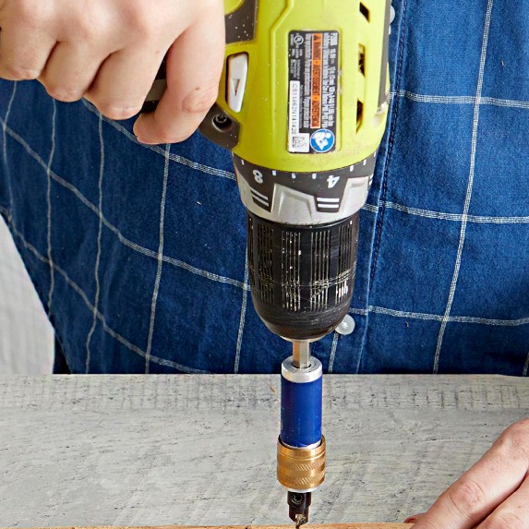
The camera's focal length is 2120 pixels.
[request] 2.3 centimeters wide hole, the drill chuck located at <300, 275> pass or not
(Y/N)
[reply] N.
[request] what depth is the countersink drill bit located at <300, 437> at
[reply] 80.6 centimeters.
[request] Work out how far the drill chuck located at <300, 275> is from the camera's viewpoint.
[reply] 78.5 centimeters.
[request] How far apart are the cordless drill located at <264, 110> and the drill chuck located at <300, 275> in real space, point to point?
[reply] 6.5 centimeters.
